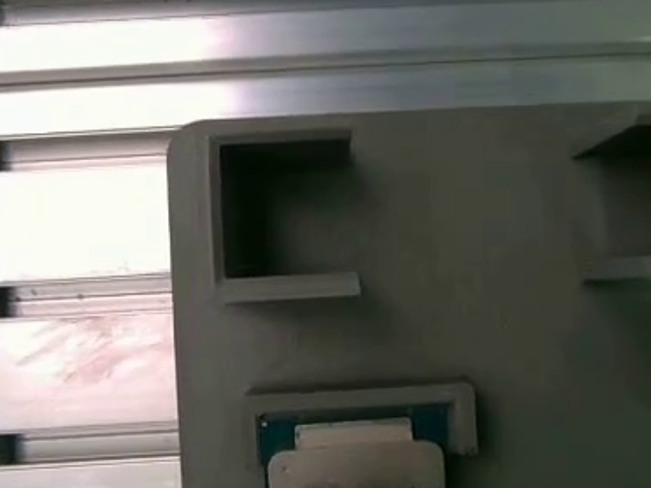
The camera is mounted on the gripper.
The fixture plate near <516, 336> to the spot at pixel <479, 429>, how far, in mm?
It's about 26 millimeters.

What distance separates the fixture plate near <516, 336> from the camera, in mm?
183 millimeters, roughly.

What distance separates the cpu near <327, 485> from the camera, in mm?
That's 165 millimeters.

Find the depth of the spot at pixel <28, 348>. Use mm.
I'd say 189 millimeters.

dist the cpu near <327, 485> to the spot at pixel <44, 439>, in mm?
The distance is about 81 millimeters.

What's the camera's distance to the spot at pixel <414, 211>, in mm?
Looks like 184 millimeters.

